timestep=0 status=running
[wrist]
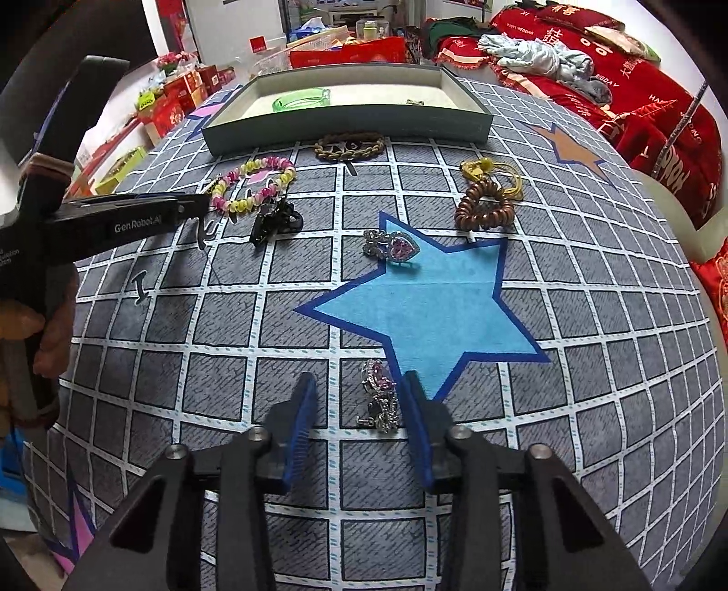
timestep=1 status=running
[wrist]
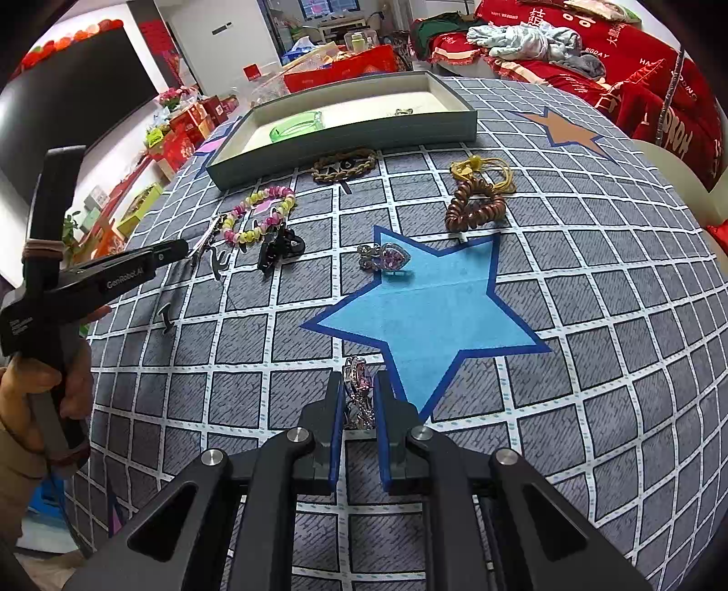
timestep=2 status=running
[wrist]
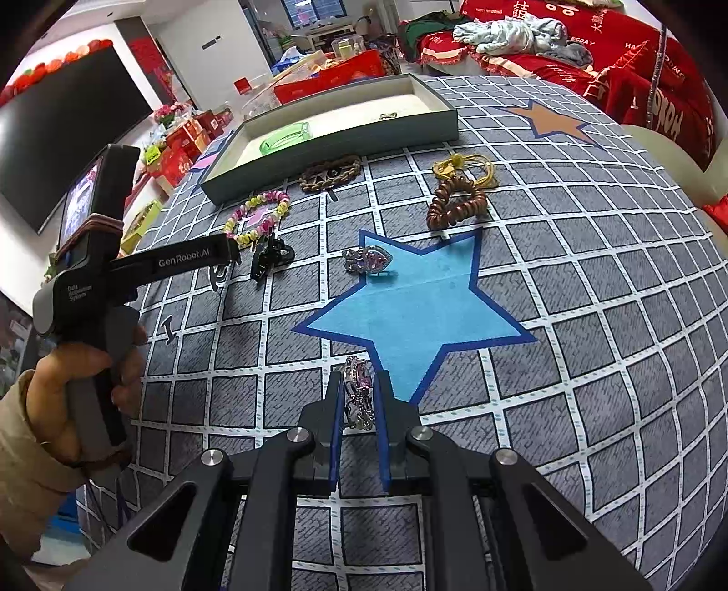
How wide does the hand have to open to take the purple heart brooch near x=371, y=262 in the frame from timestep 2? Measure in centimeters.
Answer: I'd put it at 1.8 centimeters.
